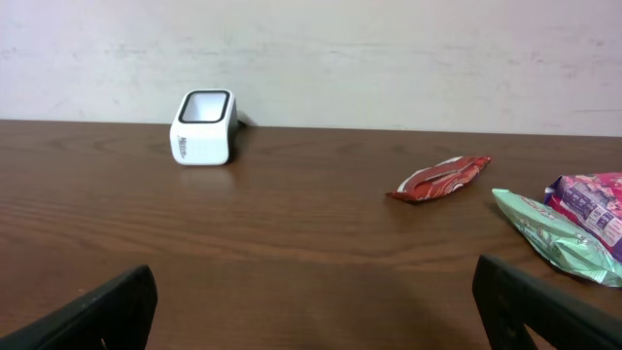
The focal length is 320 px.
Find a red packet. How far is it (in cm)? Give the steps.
Position in the image: (434, 181)
Opposite edges: (435, 166), (445, 194)
Size in the image = √((445 - 435)² + (194 - 166)²) = 30 px
Physical size ≈ 4.0 cm
Depth = focal length · physical size / size in the image = 320 · 4.0 / 30 = 42.7 cm
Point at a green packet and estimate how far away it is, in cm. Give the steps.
Position in the image: (562, 242)
Opposite edges: (544, 257), (569, 220)
Size in the image = √((569 - 544)² + (257 - 220)²) = 45 px
Physical size ≈ 4.3 cm
Depth = focal length · physical size / size in the image = 320 · 4.3 / 45 = 30.6 cm
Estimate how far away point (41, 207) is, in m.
0.41
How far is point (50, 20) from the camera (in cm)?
56.1
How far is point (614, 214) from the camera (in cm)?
31.1
